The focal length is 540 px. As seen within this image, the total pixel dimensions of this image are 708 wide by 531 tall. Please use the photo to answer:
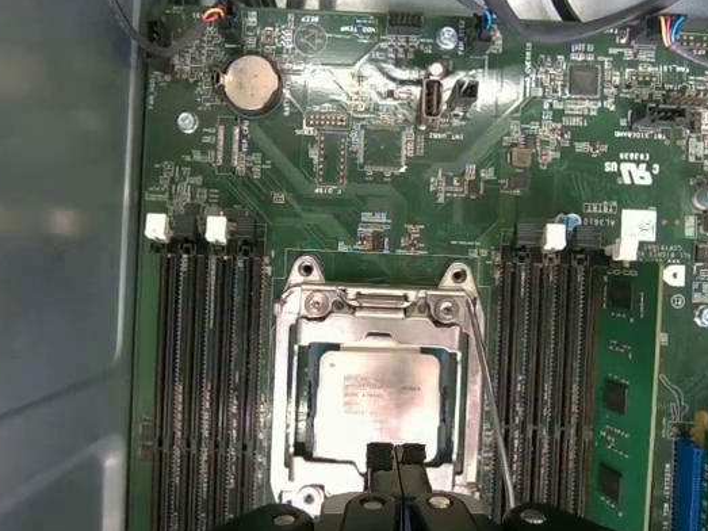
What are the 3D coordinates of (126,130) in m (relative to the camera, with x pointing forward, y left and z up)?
(0.191, 0.081, 0.048)

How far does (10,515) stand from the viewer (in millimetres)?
138

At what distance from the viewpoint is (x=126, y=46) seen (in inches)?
7.41

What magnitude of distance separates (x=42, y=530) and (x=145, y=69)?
155 millimetres

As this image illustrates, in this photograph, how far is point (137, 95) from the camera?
196 mm

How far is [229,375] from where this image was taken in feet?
0.645

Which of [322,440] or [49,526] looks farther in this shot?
[322,440]

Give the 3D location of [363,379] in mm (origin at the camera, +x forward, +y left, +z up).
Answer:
(189, -3, -40)

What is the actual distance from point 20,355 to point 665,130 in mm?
222

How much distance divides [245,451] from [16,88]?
136 millimetres

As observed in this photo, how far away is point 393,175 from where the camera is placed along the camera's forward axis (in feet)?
0.647

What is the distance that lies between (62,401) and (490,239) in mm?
149

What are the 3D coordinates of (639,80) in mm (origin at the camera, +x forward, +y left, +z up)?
(195, -106, 69)

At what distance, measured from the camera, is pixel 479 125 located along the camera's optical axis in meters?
0.197

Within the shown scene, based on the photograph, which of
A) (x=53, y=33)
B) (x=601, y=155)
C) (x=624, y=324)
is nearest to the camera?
(x=53, y=33)

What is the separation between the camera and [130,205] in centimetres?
19.4

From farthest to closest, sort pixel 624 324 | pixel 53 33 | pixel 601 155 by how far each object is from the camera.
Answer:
pixel 601 155
pixel 624 324
pixel 53 33

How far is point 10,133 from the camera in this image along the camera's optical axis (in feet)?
0.428

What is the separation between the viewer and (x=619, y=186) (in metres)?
0.196

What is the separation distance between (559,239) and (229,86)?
0.127m

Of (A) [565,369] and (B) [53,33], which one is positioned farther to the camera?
(A) [565,369]

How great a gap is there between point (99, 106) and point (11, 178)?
50 mm

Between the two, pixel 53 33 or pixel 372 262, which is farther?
pixel 372 262
